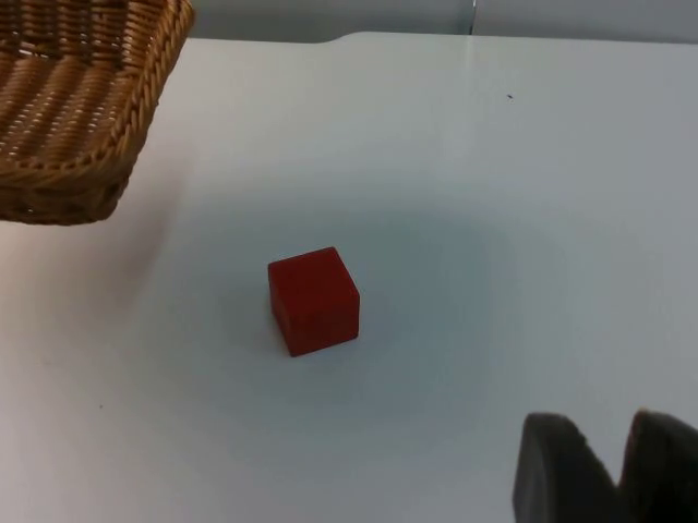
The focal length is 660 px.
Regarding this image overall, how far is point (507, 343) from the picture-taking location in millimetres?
470

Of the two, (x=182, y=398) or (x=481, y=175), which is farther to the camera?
(x=481, y=175)

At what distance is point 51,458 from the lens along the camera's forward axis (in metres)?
0.41

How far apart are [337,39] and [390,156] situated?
21.8 cm

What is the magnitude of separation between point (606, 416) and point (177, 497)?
0.27m

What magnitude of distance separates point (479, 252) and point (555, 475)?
444mm

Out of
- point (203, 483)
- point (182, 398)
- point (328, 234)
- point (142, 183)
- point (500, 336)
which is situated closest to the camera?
point (203, 483)

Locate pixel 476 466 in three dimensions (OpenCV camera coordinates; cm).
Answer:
(7.8, 11.4, 40.8)

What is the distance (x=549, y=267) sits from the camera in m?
0.52

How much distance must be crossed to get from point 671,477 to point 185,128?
0.60m

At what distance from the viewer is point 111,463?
410 millimetres

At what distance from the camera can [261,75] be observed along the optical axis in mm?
703

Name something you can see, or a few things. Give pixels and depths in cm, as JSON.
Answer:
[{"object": "cube", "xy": [314, 300], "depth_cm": 43.2}]

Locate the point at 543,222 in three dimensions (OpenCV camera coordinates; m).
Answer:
(0.162, -0.048, 0.552)

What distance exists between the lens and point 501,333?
476mm

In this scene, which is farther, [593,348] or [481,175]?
[481,175]

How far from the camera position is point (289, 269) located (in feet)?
1.48

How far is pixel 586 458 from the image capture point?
10.1 centimetres
